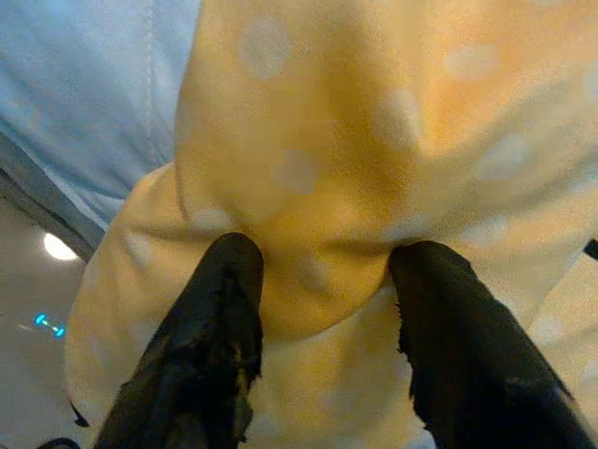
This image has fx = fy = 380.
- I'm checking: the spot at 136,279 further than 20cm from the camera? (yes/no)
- no
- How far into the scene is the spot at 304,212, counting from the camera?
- 8.9cm
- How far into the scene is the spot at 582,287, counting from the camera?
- 11.2cm
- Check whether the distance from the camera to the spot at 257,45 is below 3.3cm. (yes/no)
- no
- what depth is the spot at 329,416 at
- 11.5cm
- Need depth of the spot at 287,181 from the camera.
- 8.8cm
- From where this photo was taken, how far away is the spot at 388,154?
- 7.5cm
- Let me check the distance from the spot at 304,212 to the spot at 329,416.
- 6.7cm
